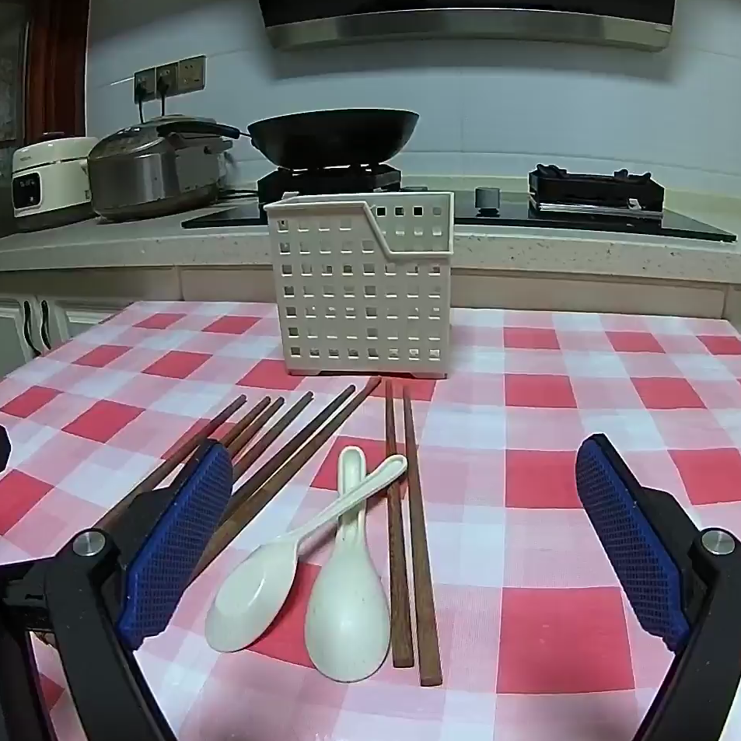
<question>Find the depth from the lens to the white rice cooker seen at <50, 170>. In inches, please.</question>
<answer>35.4</answer>
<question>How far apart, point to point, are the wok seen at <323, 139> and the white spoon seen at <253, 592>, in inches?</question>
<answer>26.7</answer>
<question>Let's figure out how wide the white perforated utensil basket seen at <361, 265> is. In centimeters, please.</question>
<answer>14.2</answer>
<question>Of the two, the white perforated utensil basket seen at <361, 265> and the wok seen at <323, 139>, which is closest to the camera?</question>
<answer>white perforated utensil basket</answer>
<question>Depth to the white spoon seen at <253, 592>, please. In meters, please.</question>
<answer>0.171</answer>
